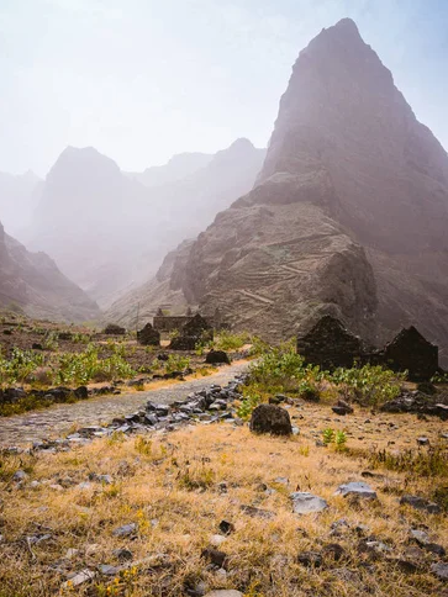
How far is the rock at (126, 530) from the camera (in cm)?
298.3
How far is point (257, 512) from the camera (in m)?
3.484
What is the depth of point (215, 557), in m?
2.646
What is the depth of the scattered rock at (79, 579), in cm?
230.5
